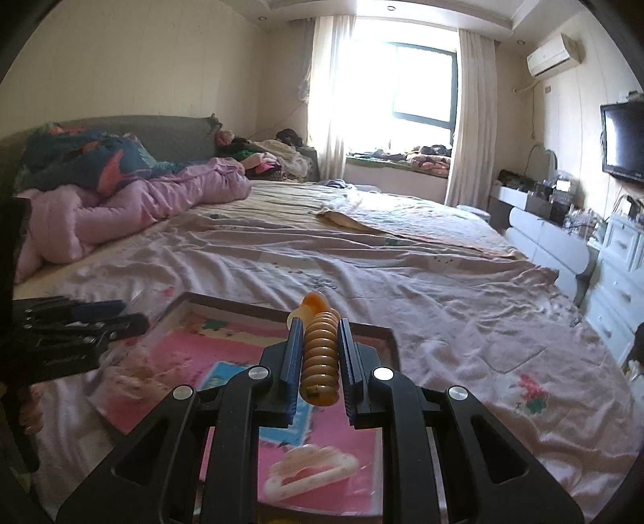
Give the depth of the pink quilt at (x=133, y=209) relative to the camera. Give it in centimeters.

63.7cm.

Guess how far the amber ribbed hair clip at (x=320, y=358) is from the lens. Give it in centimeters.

10.0cm.

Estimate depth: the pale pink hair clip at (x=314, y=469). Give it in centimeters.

14.1cm.

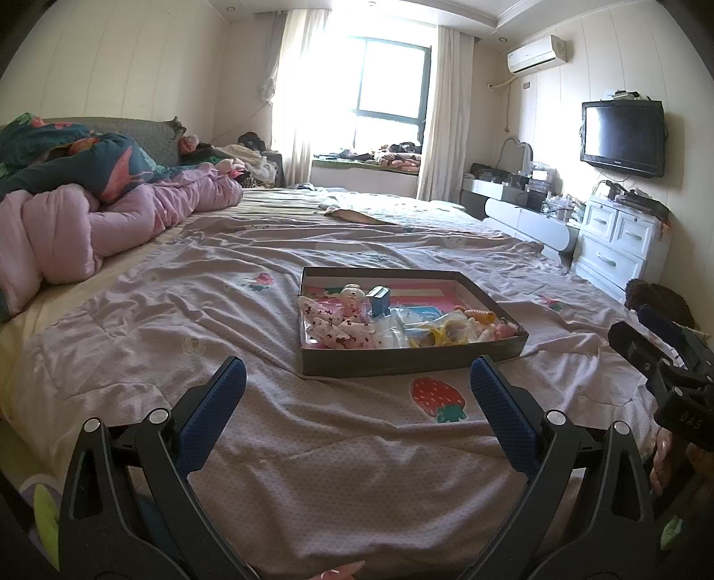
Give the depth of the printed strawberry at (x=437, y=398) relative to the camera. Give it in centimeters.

26.0cm.

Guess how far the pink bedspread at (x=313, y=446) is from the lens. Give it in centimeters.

19.5cm.

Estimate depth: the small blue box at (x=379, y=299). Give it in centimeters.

39.7cm.

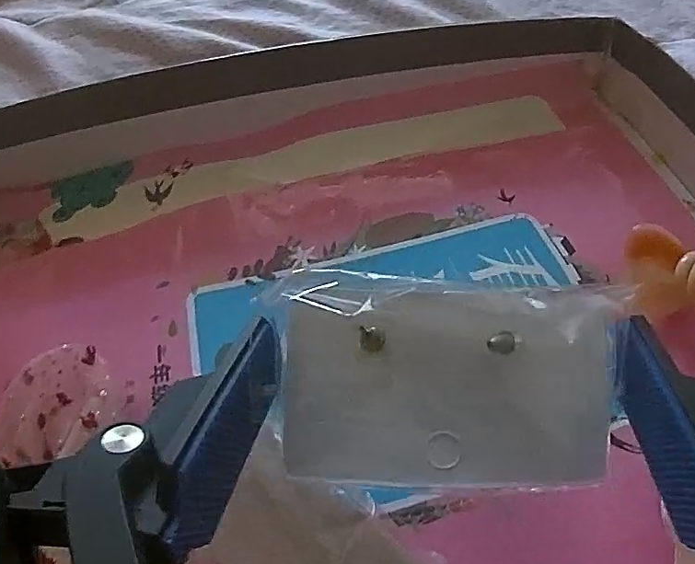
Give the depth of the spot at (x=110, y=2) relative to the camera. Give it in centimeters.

31.6cm.

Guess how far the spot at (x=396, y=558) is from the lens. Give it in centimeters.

11.0cm.

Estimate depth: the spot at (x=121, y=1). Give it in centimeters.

31.4cm.

